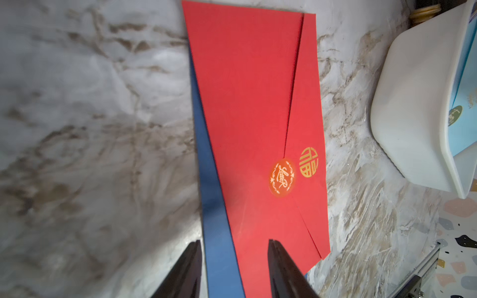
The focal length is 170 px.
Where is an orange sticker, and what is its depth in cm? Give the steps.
Position in the image: (282, 175)
Edge pixels: (282, 159), (282, 196)
Span in pixels = 196 − 159 = 37 px
Physical span ≈ 3.1 cm
Depth = focal length × physical span ÷ span in pixels = 170 × 3.1 ÷ 37 = 14.2 cm
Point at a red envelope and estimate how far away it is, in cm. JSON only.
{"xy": [254, 48], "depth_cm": 11.8}
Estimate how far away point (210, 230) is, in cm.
11.6
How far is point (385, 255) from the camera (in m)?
0.29
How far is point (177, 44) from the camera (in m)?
0.10
